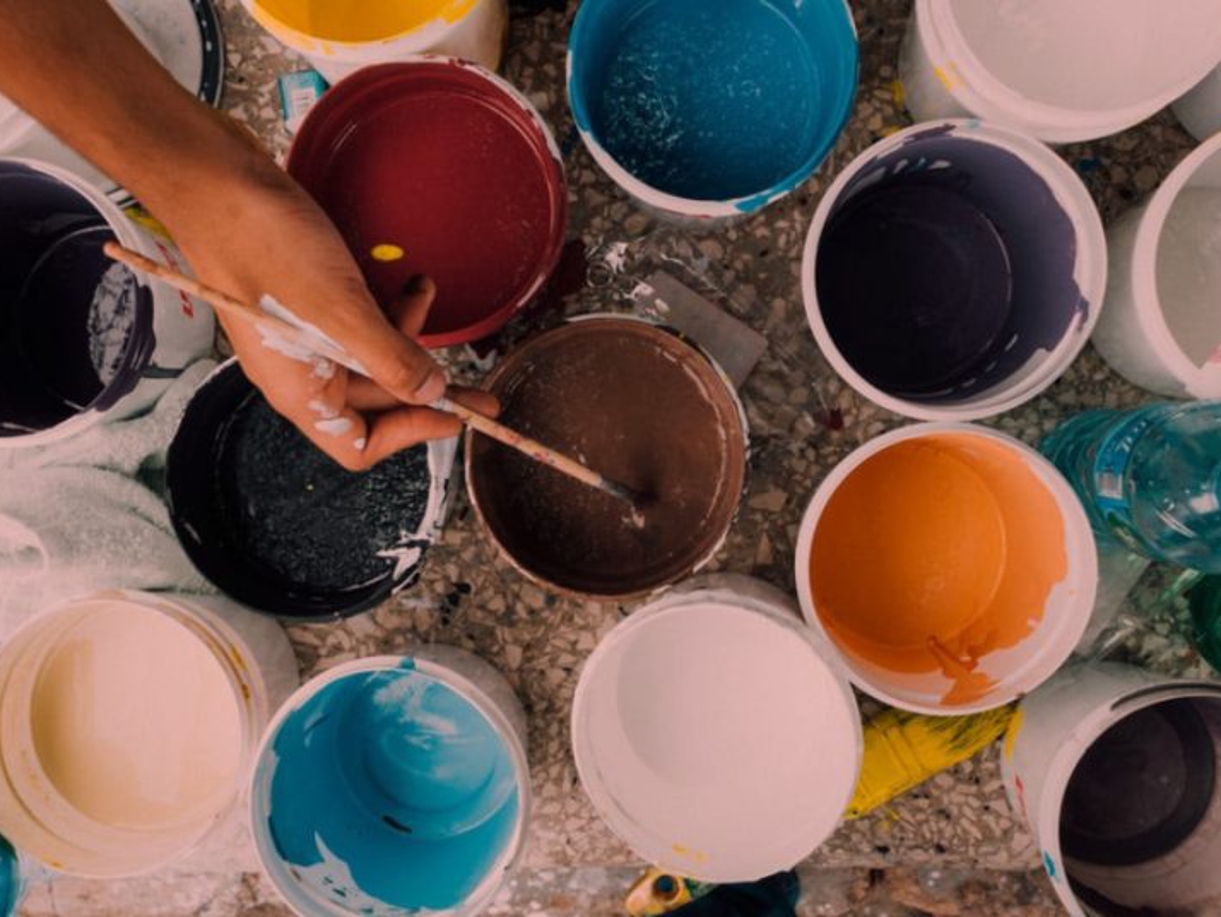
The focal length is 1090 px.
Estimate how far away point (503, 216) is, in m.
0.48
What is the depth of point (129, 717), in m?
0.50
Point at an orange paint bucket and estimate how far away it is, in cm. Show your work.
Pixel: (948, 567)
Endpoints: (808, 510), (1085, 627)
Apparent span = √((1085 − 808)² + (627 − 510)²) = 301 px
True span ≈ 13.6 cm
Depth = focal length × true span ÷ apparent span = 1090 × 13.6 ÷ 301 = 49.2 cm
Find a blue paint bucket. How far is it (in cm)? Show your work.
Pixel: (953, 272)
Endpoints: (833, 366), (1076, 173)
Apparent span = √((1076 − 833)² + (366 − 173)²) = 310 px
True span ≈ 14.1 cm
Depth = focal length × true span ÷ apparent span = 1090 × 14.1 ÷ 310 = 49.6 cm
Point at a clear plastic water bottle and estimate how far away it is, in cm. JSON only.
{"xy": [1194, 483], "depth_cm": 43.5}
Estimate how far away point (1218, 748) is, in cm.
49.0
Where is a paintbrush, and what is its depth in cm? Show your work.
Pixel: (336, 353)
Endpoints: (103, 248), (635, 500)
Apparent span = √((635 − 103)² + (500 − 248)²) = 589 px
True span ≈ 21.8 cm
Depth = focal length × true span ÷ apparent span = 1090 × 21.8 ÷ 589 = 40.3 cm
